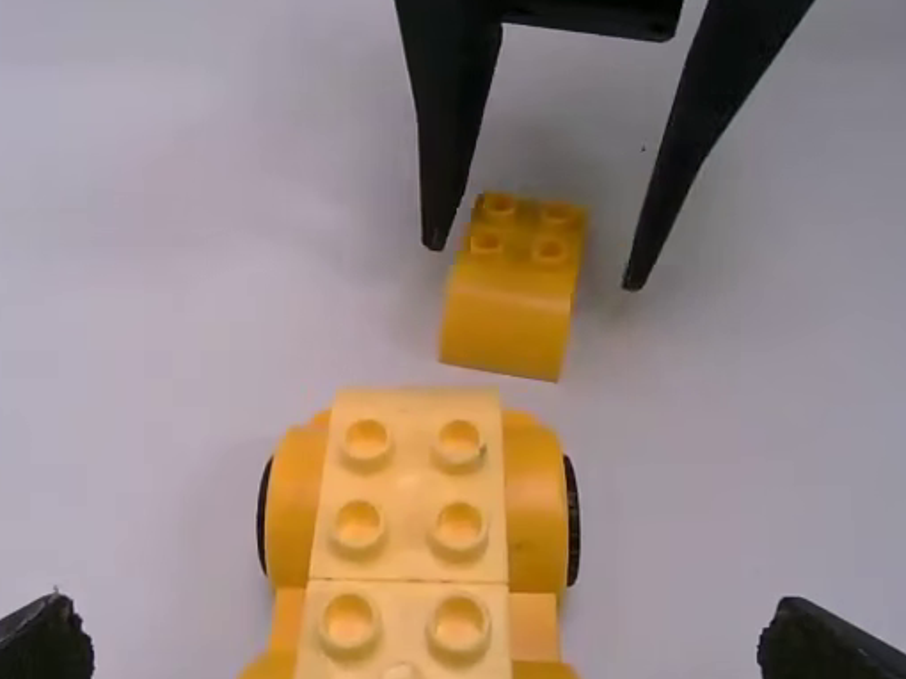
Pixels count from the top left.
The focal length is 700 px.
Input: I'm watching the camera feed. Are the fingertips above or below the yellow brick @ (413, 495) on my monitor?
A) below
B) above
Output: A)
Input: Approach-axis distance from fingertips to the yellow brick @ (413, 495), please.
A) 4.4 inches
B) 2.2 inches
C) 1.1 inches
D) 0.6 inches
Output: C)
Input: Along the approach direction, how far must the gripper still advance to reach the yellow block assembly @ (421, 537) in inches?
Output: 0.8 inches
